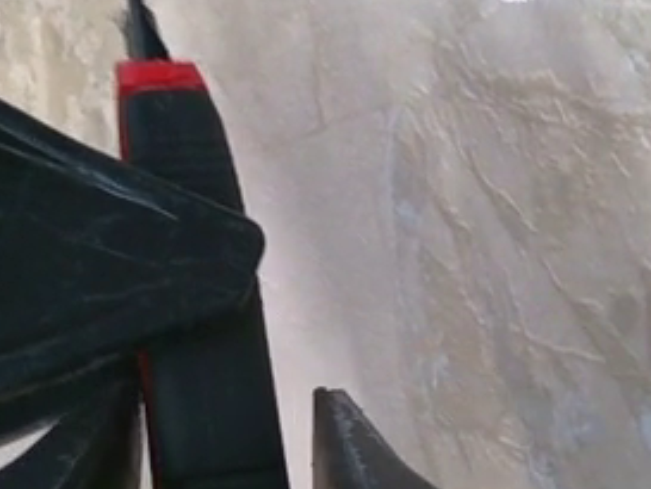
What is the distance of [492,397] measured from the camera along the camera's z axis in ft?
0.637

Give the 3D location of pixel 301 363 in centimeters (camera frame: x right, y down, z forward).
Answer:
(-0.6, 3.0, 23.5)

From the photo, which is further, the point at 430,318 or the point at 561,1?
the point at 430,318

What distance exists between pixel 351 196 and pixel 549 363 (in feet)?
0.199

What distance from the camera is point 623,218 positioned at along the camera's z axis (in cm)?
17.0

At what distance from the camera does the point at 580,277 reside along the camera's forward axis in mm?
177

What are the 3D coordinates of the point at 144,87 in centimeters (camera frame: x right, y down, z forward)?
(-2.6, -2.3, 13.4)

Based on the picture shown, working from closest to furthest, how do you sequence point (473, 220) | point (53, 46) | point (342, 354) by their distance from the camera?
1. point (473, 220)
2. point (342, 354)
3. point (53, 46)

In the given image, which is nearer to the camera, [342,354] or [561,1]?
[561,1]

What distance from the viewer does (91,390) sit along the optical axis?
0.443 ft

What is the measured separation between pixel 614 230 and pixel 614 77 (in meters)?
0.027

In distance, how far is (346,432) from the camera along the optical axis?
116mm

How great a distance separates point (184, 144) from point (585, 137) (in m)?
0.081

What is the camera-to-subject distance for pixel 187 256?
0.390 ft

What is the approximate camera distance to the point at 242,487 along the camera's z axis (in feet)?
0.376

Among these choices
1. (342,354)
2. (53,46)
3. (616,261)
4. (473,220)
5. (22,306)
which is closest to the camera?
(22,306)

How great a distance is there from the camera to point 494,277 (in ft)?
0.625

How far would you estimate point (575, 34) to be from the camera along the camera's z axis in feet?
0.566

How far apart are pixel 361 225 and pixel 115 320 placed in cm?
10.8

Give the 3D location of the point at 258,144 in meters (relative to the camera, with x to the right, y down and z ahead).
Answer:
(-0.017, -0.026, 0.238)

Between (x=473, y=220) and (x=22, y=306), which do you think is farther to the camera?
(x=473, y=220)

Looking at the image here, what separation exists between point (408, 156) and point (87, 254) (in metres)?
0.102

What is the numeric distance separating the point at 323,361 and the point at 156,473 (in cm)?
11.7
